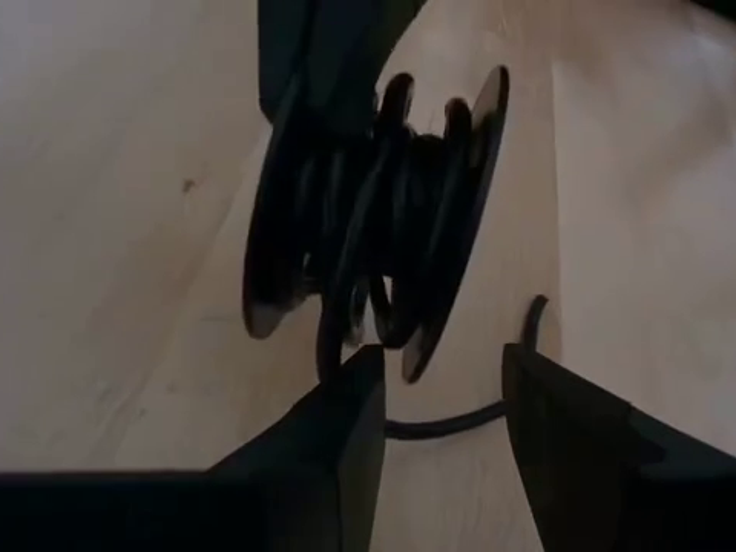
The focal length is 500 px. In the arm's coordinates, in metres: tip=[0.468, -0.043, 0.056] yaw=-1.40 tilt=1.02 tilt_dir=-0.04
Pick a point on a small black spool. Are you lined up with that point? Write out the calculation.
Small black spool: pixel (367, 230)
Spot straight below the gripper: (381, 435)
Offset right in the picture ≈ -0.025 m
Offset up in the picture ≈ 0.013 m
Picture right, in the arm's axes = (cos(yaw), sin(yaw)) = (cos(-1.40), sin(-1.40)) = (0.170, -0.985)
Picture up, in the arm's axes = (-sin(yaw), cos(yaw)) = (0.985, 0.170)
Move = offset right × picture right + offset up × picture up = -0.025 × (0.170, -0.985) + 0.013 × (0.985, 0.170) = (0.009, 0.027) m
New position = tip + move = (0.468, -0.043) + (0.009, 0.027) = (0.477, -0.016) m
Distance to move = √(0.009² + 0.027²) = 0.028 m
Lined up (within 0.02 m)? 0.028 ≥ 0.02, so no
